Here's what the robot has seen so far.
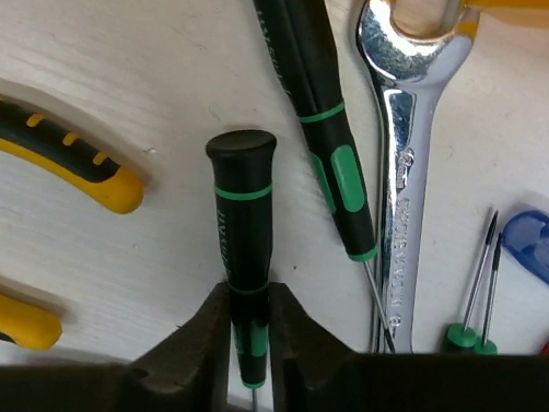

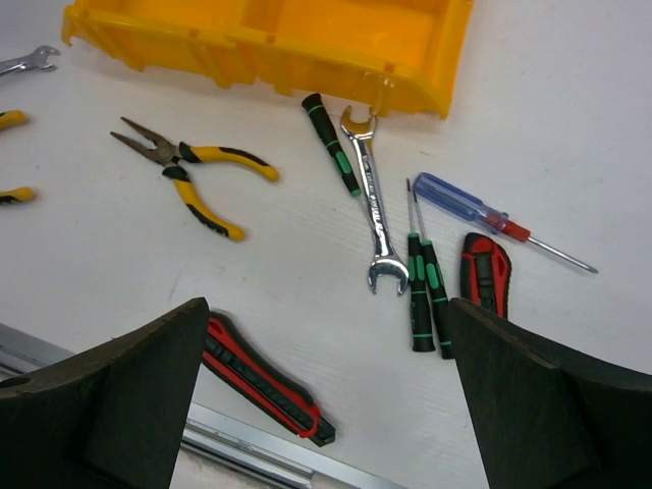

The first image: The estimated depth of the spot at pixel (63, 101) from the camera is 11 centimeters.
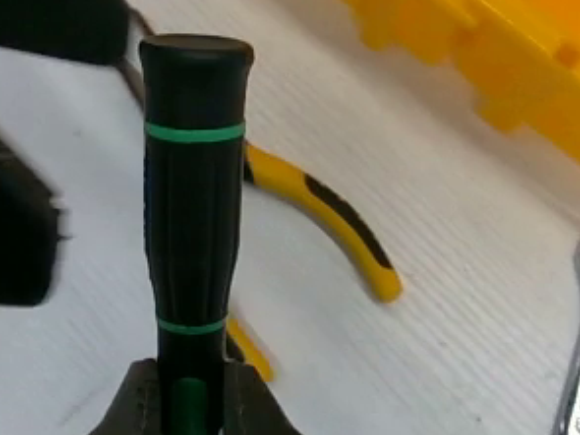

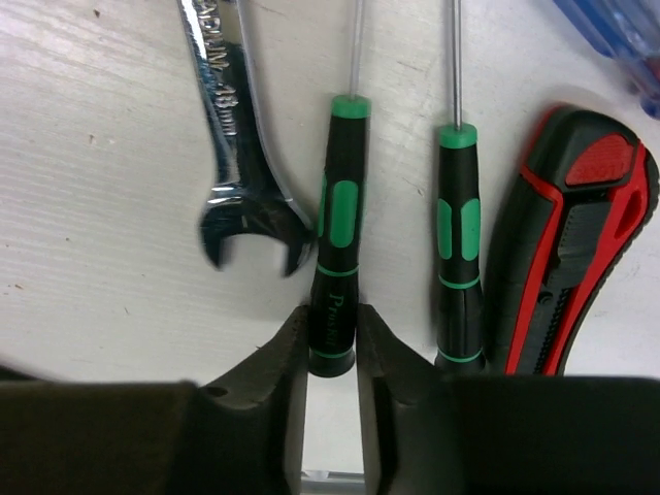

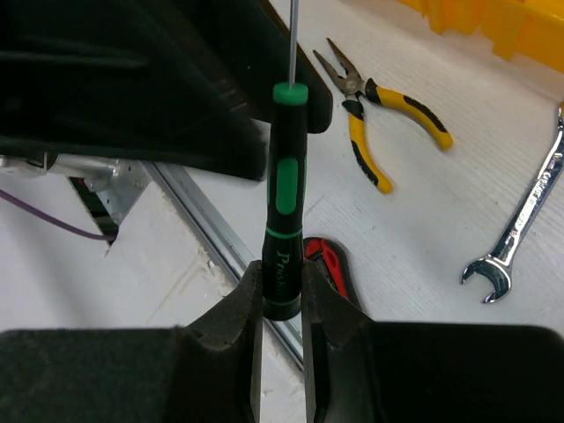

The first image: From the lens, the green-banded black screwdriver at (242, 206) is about 12 centimeters away.
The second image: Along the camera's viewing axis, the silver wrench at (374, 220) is 34 centimeters out.
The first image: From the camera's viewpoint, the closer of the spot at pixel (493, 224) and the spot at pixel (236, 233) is the spot at pixel (236, 233).
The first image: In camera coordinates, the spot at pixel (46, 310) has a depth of 14 centimeters.
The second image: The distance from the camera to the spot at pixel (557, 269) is 33 centimeters.
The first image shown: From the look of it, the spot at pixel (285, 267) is 15 centimeters from the camera.
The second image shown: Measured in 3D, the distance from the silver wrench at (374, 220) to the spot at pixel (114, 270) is 24 centimeters.
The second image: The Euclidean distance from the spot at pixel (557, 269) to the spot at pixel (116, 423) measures 34 centimeters.
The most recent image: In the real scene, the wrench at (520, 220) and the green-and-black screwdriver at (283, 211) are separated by 23 centimeters, point to point.
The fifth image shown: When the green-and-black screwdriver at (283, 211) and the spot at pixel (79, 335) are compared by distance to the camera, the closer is the spot at pixel (79, 335).
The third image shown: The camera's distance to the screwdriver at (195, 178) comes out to 12 centimeters.
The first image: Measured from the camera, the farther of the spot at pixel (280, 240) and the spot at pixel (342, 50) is the spot at pixel (280, 240).
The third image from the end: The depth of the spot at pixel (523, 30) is 24 centimeters.
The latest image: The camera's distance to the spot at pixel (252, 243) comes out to 38 centimeters.
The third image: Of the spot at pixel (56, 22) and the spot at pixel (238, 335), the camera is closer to the spot at pixel (56, 22).
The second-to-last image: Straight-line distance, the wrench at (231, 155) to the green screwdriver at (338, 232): 4 centimeters.
